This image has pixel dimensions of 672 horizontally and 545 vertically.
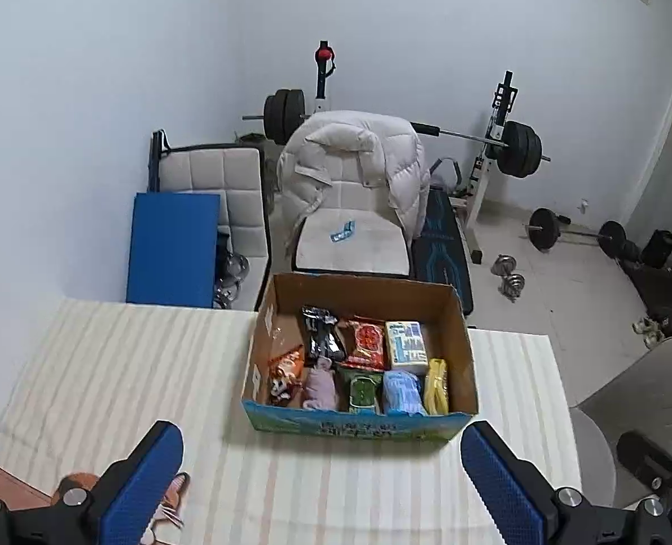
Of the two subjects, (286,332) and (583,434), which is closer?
(286,332)

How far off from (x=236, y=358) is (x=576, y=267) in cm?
239.3

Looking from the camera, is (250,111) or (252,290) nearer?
(252,290)

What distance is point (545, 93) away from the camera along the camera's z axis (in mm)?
1701

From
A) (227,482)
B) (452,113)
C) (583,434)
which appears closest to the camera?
(227,482)

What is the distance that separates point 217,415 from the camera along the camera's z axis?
51.9cm

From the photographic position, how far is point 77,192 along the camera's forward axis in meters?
0.696

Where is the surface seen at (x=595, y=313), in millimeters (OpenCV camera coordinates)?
(1649, 186, 1740)

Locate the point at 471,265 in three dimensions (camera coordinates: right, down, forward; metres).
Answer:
(0.793, -0.060, 1.924)

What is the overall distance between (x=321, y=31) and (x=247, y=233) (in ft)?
4.391

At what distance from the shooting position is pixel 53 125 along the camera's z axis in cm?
55.3

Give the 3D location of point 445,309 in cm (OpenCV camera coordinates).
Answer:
(20.7, 6.5, 63.0)

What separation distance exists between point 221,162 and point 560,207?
7.883 feet

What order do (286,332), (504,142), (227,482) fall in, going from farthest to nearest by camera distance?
(504,142), (286,332), (227,482)

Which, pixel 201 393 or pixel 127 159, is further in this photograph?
pixel 127 159

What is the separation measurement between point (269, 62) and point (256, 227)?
1.243 meters

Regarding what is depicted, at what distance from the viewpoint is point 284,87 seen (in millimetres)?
1867

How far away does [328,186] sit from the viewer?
141.4cm

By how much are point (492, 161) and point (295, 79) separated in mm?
1227

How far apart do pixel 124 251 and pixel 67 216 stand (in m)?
0.287

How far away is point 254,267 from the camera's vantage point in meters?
1.216

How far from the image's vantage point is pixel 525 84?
1697 millimetres

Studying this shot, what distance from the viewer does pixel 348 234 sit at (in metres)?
1.363
